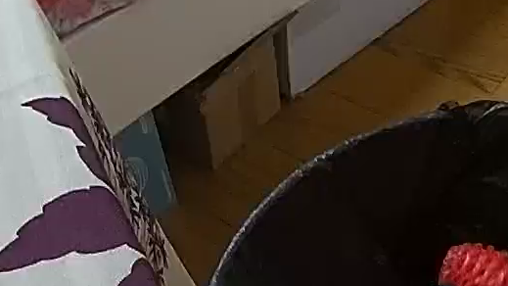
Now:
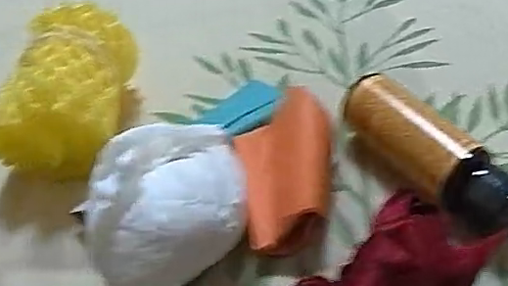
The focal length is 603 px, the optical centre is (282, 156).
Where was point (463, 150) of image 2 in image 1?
out of view
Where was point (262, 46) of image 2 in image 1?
out of view
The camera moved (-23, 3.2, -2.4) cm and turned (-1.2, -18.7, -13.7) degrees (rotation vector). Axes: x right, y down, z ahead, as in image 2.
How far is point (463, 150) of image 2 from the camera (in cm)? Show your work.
Same point in image 1: out of view, so can't triangulate
Estimated depth: about 17.9 cm
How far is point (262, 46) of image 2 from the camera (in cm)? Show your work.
Same point in image 1: out of view, so can't triangulate
Estimated depth: about 27.2 cm
